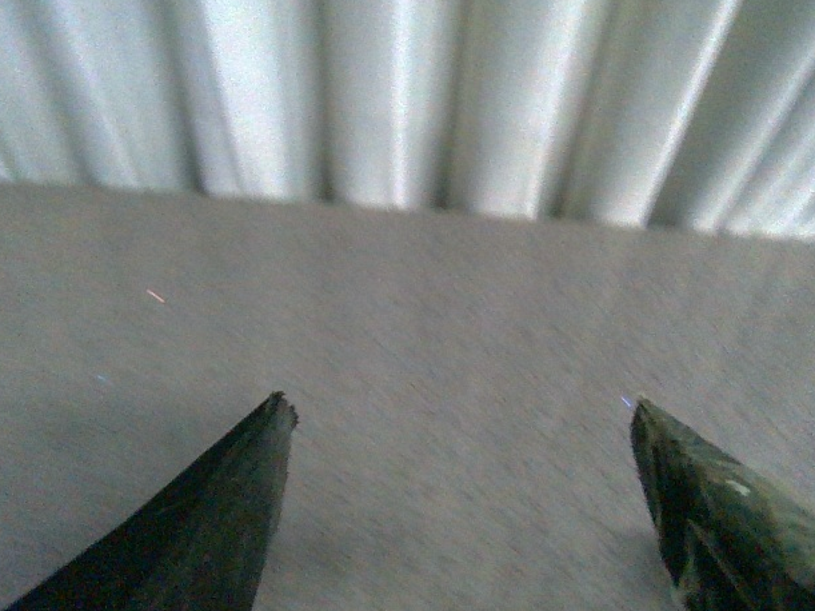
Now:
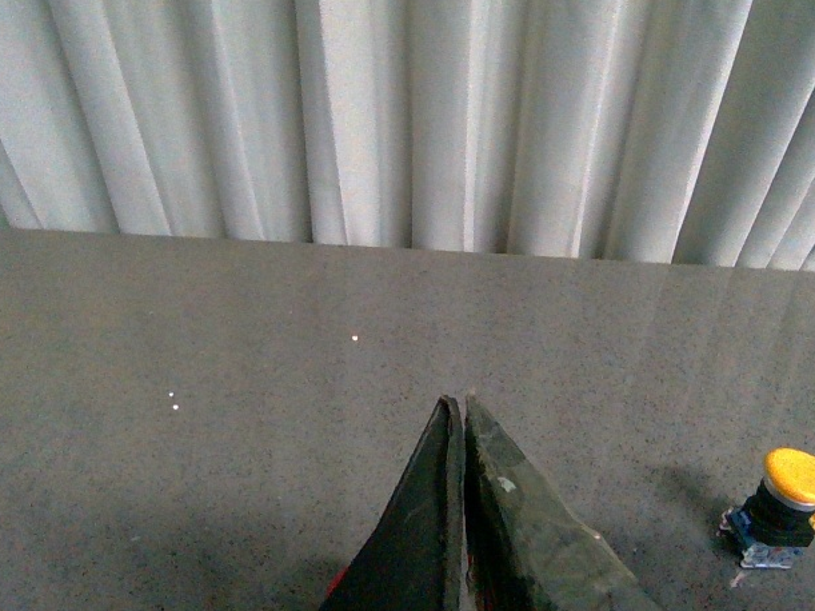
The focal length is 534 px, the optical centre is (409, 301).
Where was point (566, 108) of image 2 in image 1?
[527, 25]
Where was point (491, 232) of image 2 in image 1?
[428, 179]
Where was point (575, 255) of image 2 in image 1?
[530, 211]
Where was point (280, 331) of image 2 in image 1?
[138, 318]
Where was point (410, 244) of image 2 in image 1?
[325, 193]
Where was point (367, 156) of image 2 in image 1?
[265, 78]
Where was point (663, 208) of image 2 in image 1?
[637, 163]
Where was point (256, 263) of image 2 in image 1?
[124, 215]
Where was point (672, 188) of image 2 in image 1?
[651, 138]
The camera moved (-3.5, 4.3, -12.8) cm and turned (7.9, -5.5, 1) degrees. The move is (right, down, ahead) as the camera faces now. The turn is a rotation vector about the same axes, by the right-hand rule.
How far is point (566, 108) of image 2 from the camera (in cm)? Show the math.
Match in image 1: (527, 25)
Lens distortion: small
With the camera's turn undone = (527, 25) rotated by (-7.9, 5.5, -1) degrees = (569, 105)
Shift in x = 569 - 566 = 3 px, too small to triangulate
Estimated depth ~ 57.8 cm
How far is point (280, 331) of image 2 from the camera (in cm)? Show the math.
Match in image 1: (138, 318)
Lens distortion: small
With the camera's turn undone = (138, 318) rotated by (-7.9, 5.5, -1) degrees = (197, 394)
Shift in x = 197 - 280 = -83 px
Pixels from centre = 197 - 409 = -212 px
Depth = (focal length * move right - pixels from centre * move ahead) / shift = (534 * (-3.5) - (-212) * (-12.8)) / (-83) = (-1869 - 2713.6) / (-83) = -4582.6 / (-83) = 55.2 cm
